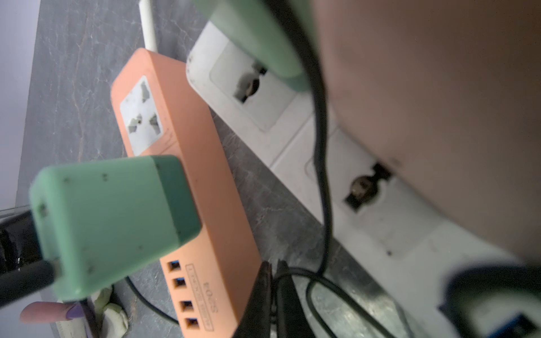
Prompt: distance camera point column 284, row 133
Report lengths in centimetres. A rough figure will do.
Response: 7 cm

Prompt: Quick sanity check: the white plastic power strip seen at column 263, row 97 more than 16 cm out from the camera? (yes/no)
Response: No

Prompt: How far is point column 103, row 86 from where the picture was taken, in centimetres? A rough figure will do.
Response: 19 cm

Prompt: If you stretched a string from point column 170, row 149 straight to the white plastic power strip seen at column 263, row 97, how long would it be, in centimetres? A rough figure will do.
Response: 6 cm

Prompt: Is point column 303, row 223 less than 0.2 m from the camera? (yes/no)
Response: Yes

